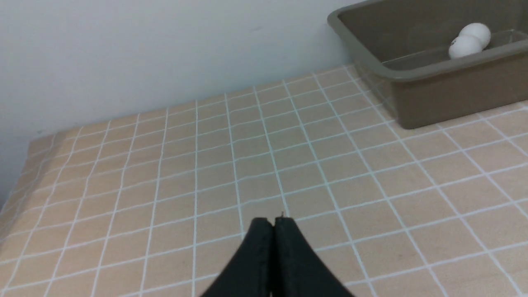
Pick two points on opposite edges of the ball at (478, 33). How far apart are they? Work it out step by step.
Actual size ≈ 3.7 cm
Endpoints: (465, 26), (489, 40)
Apparent size = √((489 − 465)² + (40 − 26)²) = 28 px
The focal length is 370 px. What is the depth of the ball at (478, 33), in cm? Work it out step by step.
Depth = focal length × actual size / apparent size = 370 × 3.7 / 28 = 48.9 cm
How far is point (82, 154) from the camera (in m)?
0.54
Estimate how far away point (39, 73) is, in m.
0.57
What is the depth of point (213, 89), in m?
0.61
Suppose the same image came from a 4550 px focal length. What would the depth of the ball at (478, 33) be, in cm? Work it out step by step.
Depth = focal length × actual size / apparent size = 4550 × 3.7 / 28 = 601.2 cm
